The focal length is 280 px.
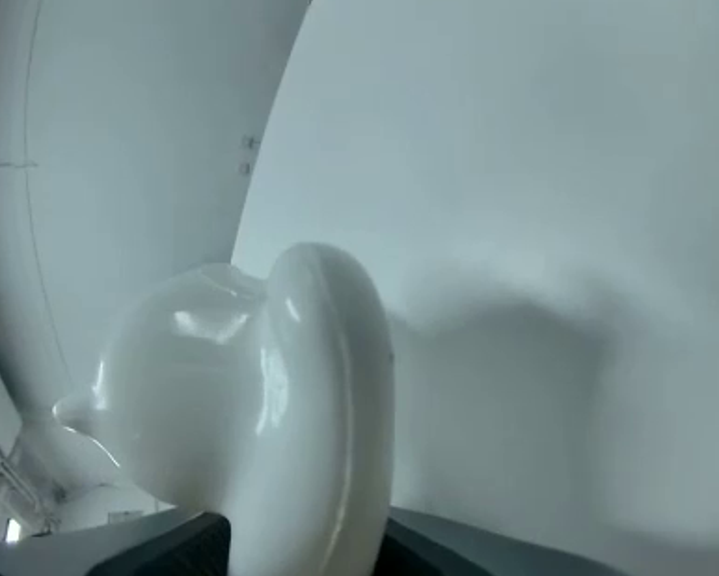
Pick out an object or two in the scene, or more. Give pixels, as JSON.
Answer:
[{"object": "white ceramic soap dish", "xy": [291, 437]}]

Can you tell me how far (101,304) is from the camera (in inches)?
73.92

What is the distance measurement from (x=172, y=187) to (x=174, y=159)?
0.222 metres

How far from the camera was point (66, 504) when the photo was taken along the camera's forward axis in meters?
1.713

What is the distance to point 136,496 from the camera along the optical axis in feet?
7.819

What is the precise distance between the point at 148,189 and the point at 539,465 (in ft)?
8.522

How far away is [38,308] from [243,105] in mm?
2498

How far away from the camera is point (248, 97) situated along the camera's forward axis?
204.7 cm

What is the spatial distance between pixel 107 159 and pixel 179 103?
0.689 m

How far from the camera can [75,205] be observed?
154.2 cm

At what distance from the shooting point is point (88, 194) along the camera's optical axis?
5.193ft

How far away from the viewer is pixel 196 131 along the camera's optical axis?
191.9 cm

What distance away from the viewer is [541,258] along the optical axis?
3.96 inches

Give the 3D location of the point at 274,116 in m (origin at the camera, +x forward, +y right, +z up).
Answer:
(0.285, -0.081, 0.187)

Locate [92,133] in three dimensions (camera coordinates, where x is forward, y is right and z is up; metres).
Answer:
(1.463, -1.828, 1.294)
